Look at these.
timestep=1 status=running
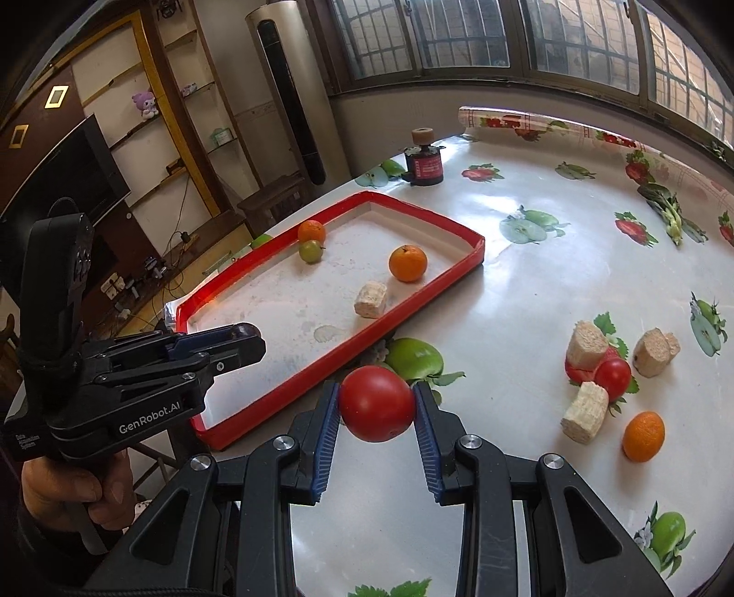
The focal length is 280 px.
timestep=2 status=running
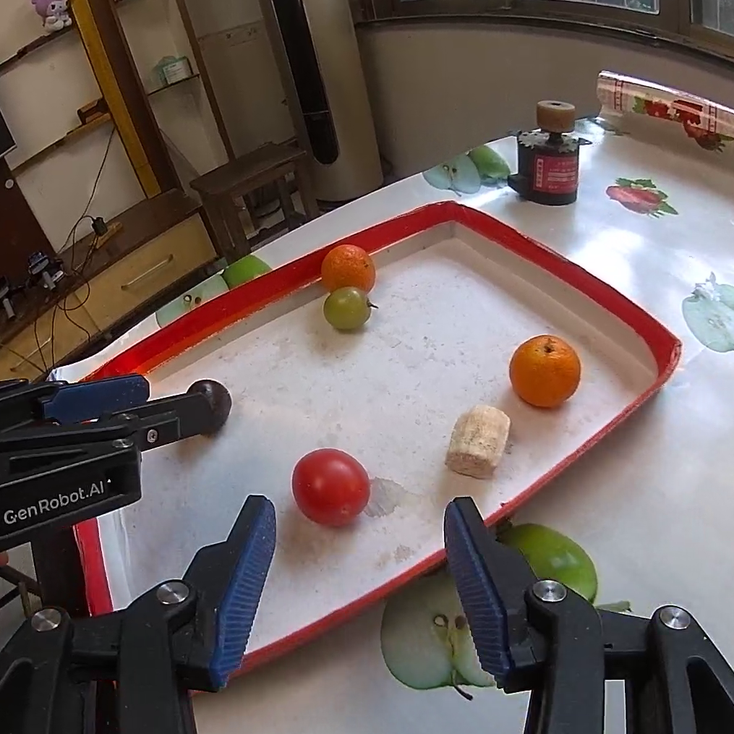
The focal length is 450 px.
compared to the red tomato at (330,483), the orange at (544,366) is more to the right in this shot.
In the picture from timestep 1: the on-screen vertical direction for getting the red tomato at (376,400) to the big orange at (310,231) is up
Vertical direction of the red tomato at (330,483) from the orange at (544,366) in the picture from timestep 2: down
